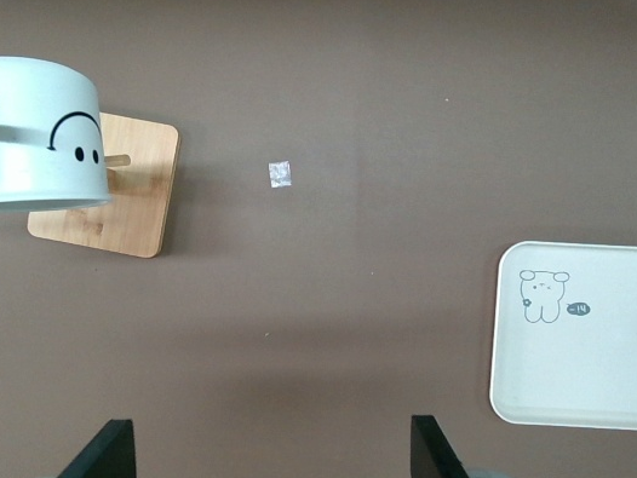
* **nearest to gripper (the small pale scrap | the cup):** the cup
